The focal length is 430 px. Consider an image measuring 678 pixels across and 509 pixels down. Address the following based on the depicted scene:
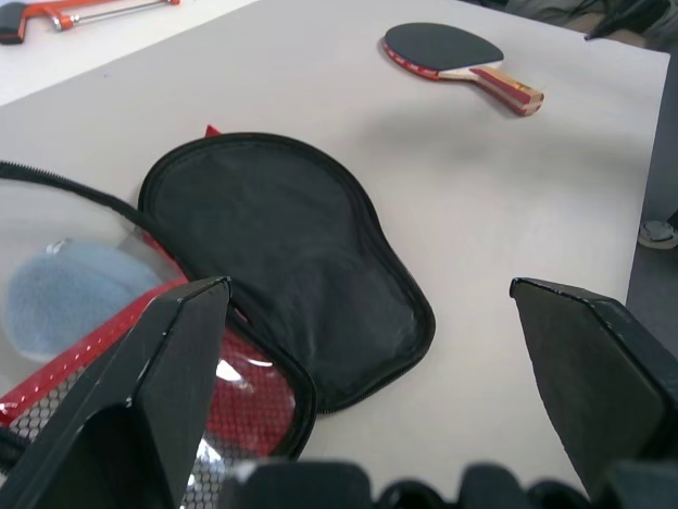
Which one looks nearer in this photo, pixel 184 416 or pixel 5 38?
pixel 184 416

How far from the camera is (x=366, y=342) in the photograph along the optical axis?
0.26 meters

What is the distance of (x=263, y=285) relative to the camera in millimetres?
280

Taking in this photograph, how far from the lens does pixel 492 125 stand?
45.3 centimetres

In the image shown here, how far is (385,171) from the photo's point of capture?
0.39m

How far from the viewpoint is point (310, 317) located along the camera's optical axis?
268 mm

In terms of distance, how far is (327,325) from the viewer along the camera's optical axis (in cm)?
26.6

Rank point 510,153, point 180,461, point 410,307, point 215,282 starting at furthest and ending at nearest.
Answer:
1. point 510,153
2. point 410,307
3. point 215,282
4. point 180,461

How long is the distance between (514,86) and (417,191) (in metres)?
0.21

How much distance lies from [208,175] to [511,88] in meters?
0.35

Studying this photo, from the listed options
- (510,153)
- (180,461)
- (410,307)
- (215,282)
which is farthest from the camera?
(510,153)

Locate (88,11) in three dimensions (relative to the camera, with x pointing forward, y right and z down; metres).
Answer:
(0.591, -0.350, -0.341)

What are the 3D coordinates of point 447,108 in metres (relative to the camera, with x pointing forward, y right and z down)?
(0.470, 0.119, -0.161)

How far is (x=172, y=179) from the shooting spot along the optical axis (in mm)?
335

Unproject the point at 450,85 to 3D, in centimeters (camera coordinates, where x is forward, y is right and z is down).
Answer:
(50.7, 13.3, -20.1)

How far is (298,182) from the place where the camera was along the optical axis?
352 mm

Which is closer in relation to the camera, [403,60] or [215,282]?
[215,282]

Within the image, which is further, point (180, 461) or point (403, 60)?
point (403, 60)

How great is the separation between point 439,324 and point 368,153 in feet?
0.61

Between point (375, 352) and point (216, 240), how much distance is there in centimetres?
13.5

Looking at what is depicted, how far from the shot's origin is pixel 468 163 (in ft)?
1.32

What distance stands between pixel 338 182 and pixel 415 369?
16.7cm

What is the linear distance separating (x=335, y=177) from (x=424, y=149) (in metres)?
0.11
